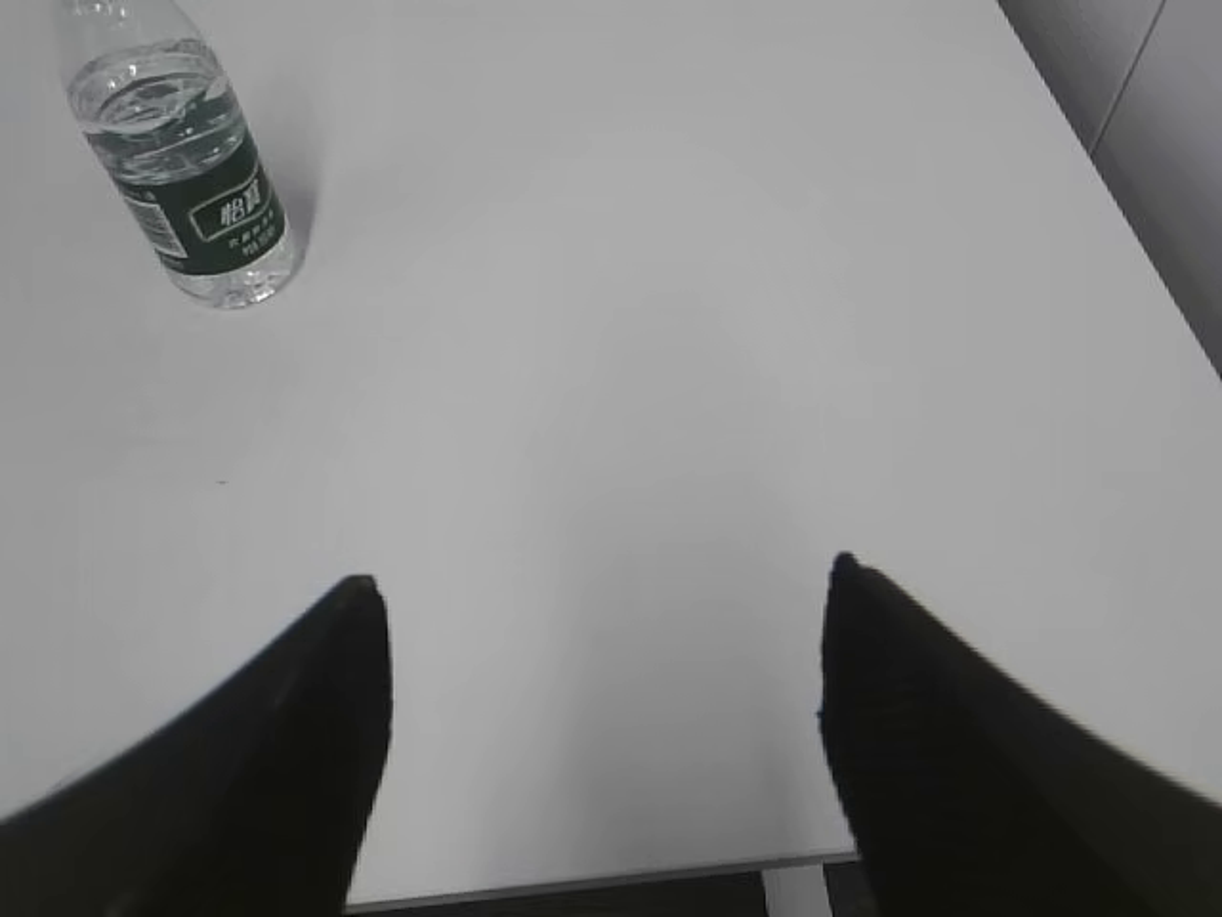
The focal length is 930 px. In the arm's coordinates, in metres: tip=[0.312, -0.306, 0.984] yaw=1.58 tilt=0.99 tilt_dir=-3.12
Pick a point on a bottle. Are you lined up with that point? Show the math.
Bottle: pixel (149, 94)
Spot straight below the gripper: (615, 863)
Offset right in the picture: about -0.172 m
Offset up in the picture: about 0.261 m
Picture right, in the arm's axes = (cos(yaw), sin(yaw)) = (cos(1.58), sin(1.58)) = (-0.009, 1.000)
Picture up, in the arm's axes = (-sin(yaw), cos(yaw)) = (-1.000, -0.009)
Move = offset right * picture right + offset up * picture up = -0.172 * (-0.009, 1.000) + 0.261 * (-1.000, -0.009) = (-0.259, -0.174) m
Goal = tip + move = (0.312, -0.306) + (-0.259, -0.174) = (0.053, -0.480) m
Length of the move = sqrt((-0.259)^2 + (-0.174)^2) = 0.312 m
Lined up (within 0.02 m)? 0.312 >= 0.02, so no
